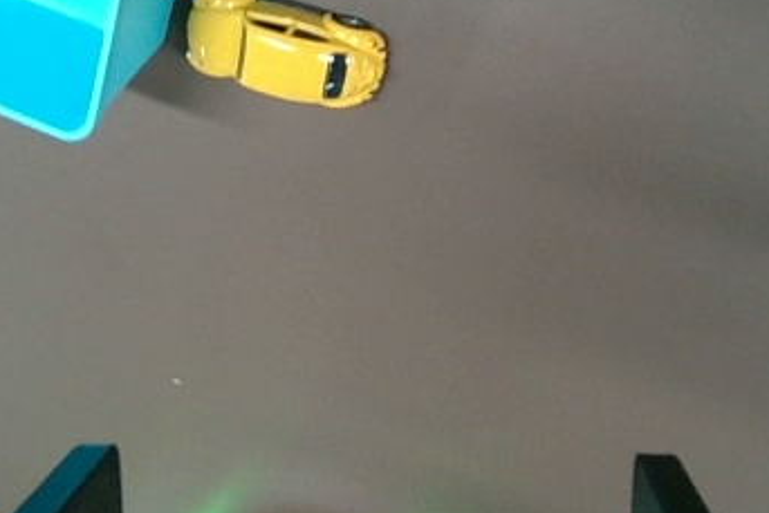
Operator: left/right distance from the fingertips to the car located at 292,52
Robot: 6.1 cm to the left
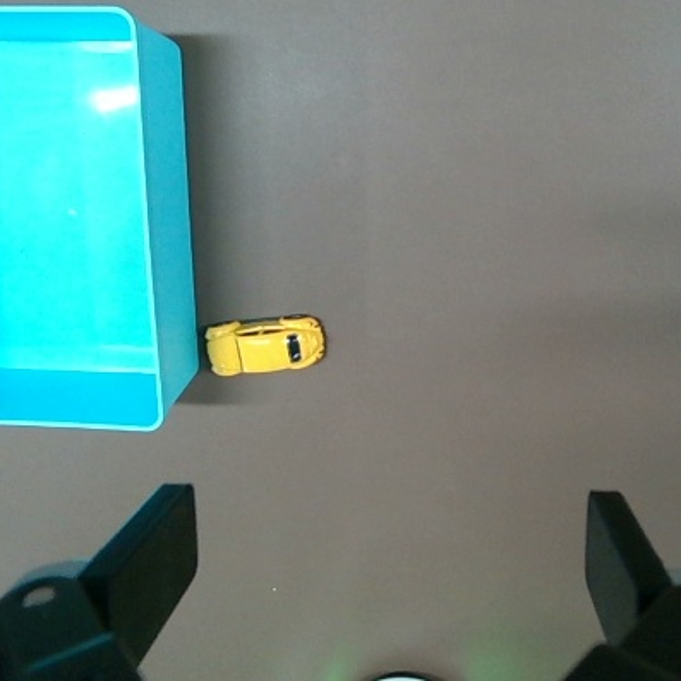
Operator: left/right distance from the fingertips to the yellow beetle car located at 266,345
Robot: 13.8 cm to the left
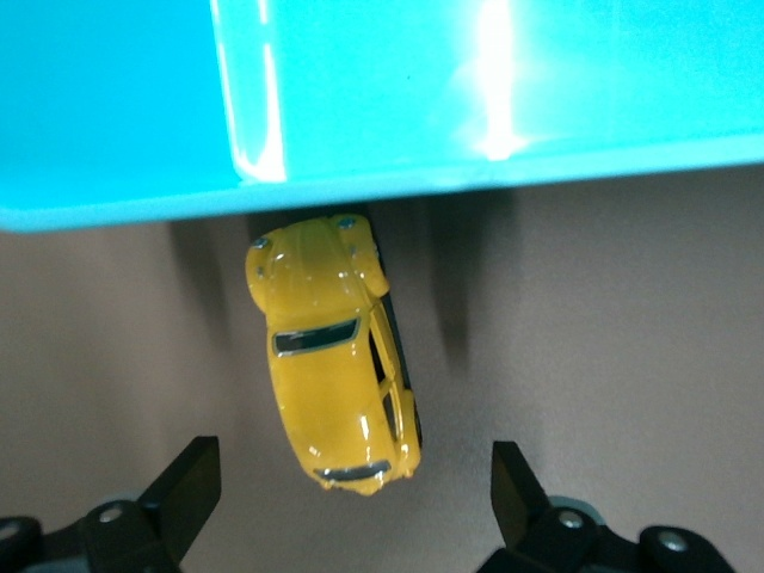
Operator: left/right distance from the fingertips to the slick little yellow beetle car located at 333,364
Robot: 0.7 cm to the left
